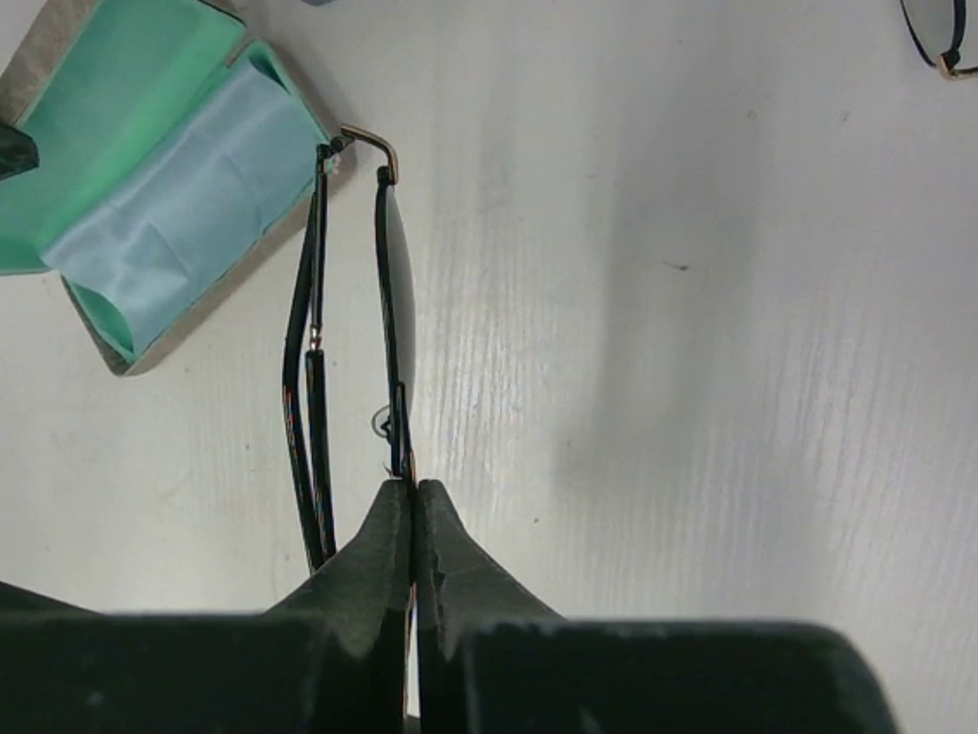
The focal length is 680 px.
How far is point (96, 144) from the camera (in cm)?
27.3
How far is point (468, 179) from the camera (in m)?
0.254
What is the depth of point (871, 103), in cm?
19.8
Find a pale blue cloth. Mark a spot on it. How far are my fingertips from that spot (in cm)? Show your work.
Where the fingertips would meet: pixel (415, 492), depth ≈ 14.9 cm
Pale blue cloth: pixel (229, 172), depth ≈ 28.7 cm
Ahead = object depth - fingertip depth = 28.7 - 14.9 = 13.8 cm
Right of the fingertips ≈ -8.1 cm
Down from the fingertips ≈ -12.1 cm
Straight-line distance = sqrt(ahead^2 + right^2 + down^2) = sqrt(13.8^2 + (-8.1)^2 + (-12.1)^2) = 20.1 cm
